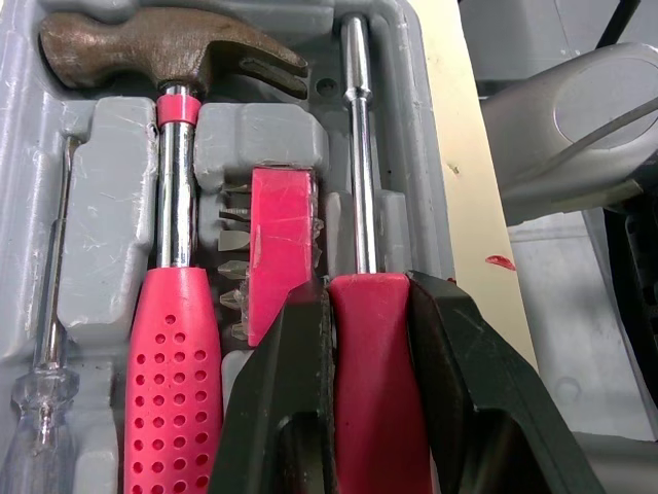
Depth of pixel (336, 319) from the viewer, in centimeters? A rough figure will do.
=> 9
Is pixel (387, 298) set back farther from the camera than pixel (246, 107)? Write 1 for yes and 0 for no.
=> 0
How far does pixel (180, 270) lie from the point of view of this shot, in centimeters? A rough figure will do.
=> 10
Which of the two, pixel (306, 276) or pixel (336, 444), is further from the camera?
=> pixel (306, 276)
